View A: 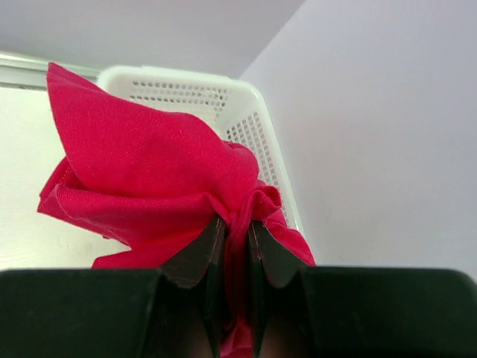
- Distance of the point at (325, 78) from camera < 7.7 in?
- nope
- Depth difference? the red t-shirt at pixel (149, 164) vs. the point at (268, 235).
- The difference in camera distance, the red t-shirt at pixel (149, 164) minus the point at (268, 235), is 0.8 in.
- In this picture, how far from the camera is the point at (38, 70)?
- In this image, the depth of the point at (38, 70) is roughly 16.9 in.
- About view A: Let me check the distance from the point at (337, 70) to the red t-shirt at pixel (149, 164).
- The segment joining the point at (337, 70) and the red t-shirt at pixel (149, 164) has a length of 14.3 in.
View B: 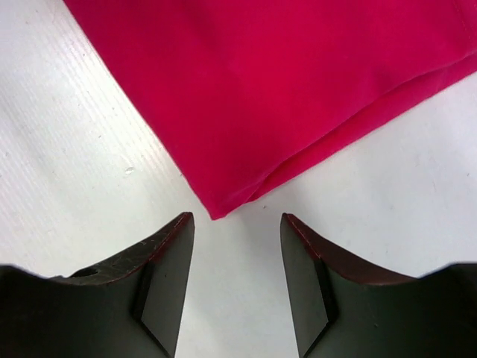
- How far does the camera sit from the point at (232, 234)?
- The point at (232, 234) has a depth from the camera of 8.4 in.
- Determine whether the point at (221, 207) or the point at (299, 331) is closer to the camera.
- Looking at the point at (221, 207) and the point at (299, 331), what sits nearer the lens is the point at (299, 331).
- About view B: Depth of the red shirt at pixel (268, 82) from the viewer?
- The depth of the red shirt at pixel (268, 82) is 7.1 in.
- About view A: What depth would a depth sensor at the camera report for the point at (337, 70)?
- Along the camera's viewing axis, the point at (337, 70) is 16.1 in out.
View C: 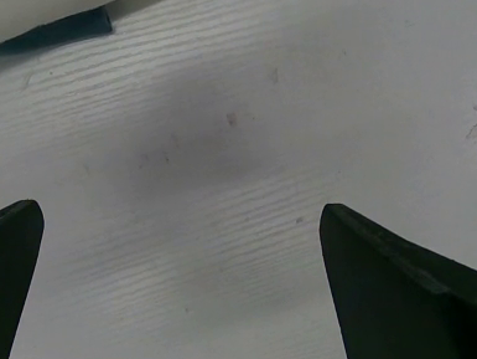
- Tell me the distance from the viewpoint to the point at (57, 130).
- The camera is separated from the point at (57, 130) by 9.1 in.
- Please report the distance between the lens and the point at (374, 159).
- The estimated depth of the point at (374, 159) from the camera is 9.9 in.
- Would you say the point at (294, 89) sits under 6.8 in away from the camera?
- nope
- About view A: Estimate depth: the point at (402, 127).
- The z-distance from the camera to the point at (402, 127) is 13.6 in.
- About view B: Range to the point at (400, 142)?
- The depth of the point at (400, 142) is 7.8 in.
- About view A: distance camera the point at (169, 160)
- The range from the camera to the point at (169, 160) is 5.1 in.
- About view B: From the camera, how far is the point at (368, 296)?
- In camera coordinates, the point at (368, 296) has a depth of 1.9 in.
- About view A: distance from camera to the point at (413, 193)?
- The camera is separated from the point at (413, 193) by 13.4 in.
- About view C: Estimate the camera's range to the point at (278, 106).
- The camera is separated from the point at (278, 106) by 9.5 in.
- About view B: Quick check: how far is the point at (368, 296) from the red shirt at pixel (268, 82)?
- The real-world distance between the point at (368, 296) and the red shirt at pixel (268, 82) is approximately 6.1 in.
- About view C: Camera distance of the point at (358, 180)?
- The distance between the lens and the point at (358, 180) is 10.0 in.
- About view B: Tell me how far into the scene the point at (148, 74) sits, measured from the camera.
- In camera coordinates, the point at (148, 74) has a depth of 7.3 in.
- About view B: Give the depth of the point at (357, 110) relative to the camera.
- The camera's distance to the point at (357, 110) comes out to 7.2 in.
